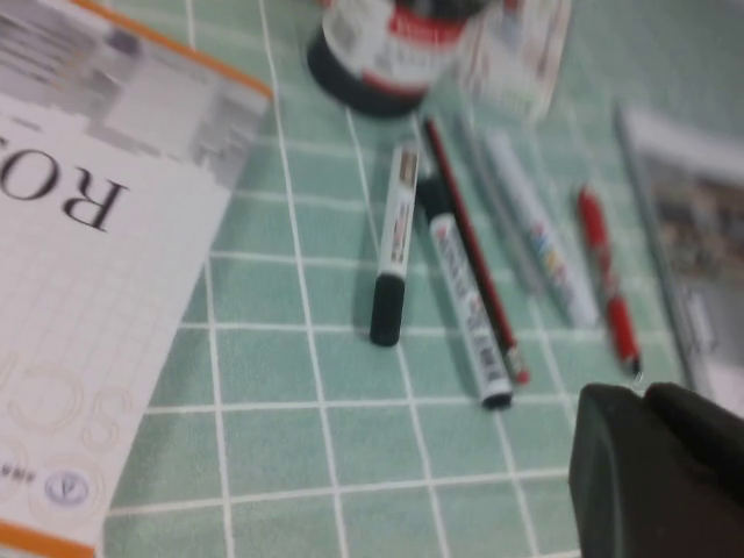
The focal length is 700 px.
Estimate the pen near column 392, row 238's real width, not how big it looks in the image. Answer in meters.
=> About 0.016 meters, judging by the image.
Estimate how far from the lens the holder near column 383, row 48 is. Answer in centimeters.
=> Approximately 41.1 centimeters.
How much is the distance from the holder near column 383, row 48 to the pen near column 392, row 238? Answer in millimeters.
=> About 114 millimeters.
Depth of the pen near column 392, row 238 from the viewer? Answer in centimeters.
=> About 39.1 centimeters from the camera.
